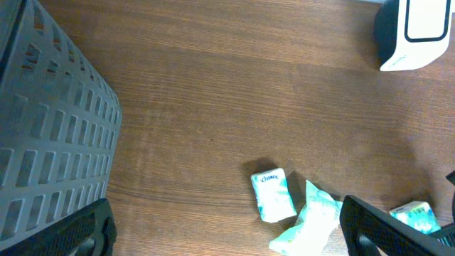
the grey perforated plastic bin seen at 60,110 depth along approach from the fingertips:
13 centimeters
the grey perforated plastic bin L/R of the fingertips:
left
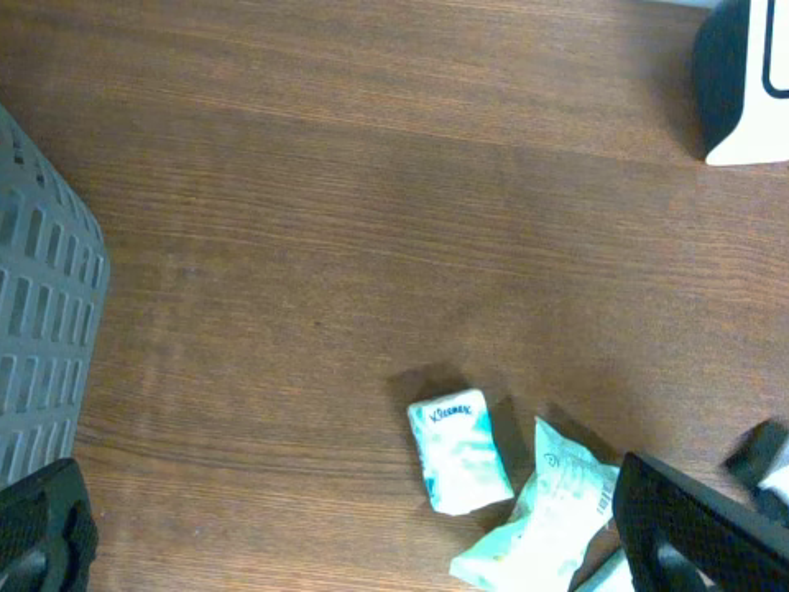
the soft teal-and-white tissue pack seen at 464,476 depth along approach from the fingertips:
19 centimeters
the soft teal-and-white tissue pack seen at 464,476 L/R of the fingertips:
right
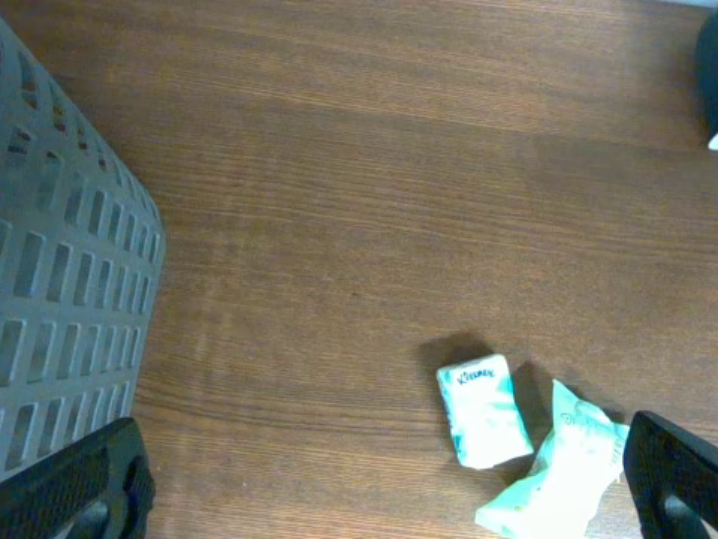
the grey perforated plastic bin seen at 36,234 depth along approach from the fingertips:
13 centimeters
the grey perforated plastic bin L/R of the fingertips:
left
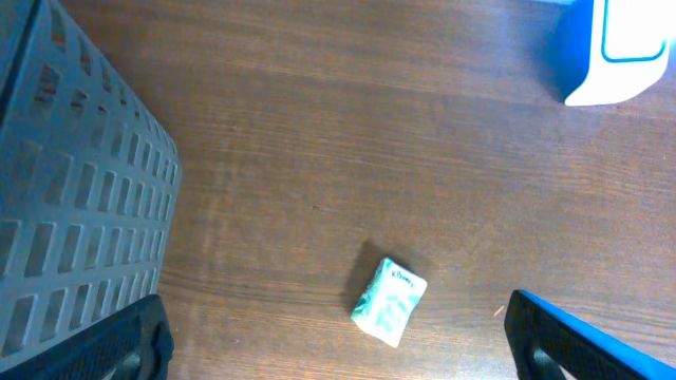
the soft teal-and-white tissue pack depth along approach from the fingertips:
20 centimeters
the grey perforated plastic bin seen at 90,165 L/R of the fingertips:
left
